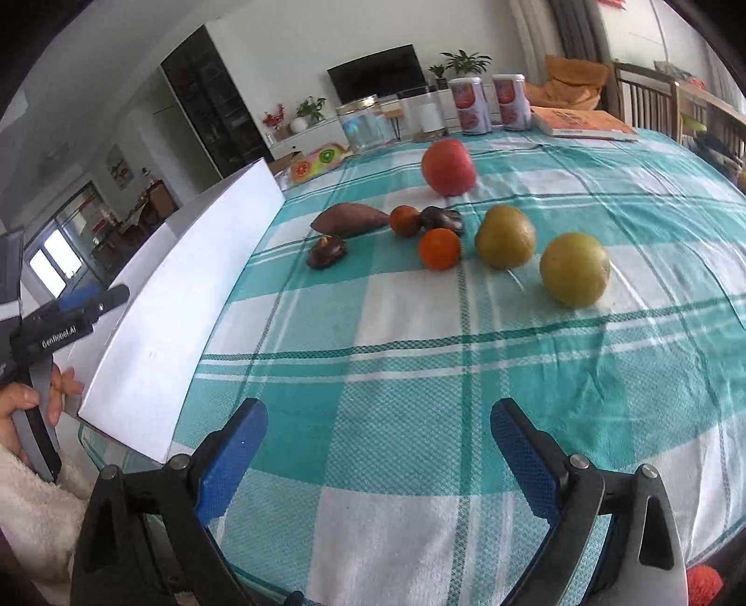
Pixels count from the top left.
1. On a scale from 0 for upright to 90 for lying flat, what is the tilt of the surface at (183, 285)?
3°.
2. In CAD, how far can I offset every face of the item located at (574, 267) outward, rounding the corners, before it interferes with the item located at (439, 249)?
0.071 m.
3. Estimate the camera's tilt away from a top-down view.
49°.
